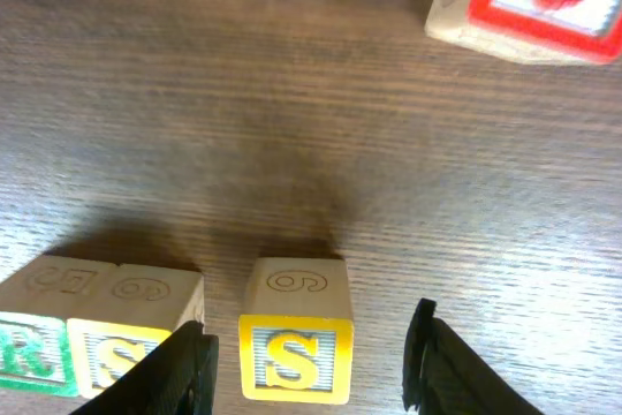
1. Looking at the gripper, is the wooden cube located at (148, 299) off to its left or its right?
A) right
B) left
B
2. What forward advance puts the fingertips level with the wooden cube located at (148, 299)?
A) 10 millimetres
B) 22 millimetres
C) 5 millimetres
B
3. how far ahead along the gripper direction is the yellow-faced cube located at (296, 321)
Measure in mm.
7 millimetres
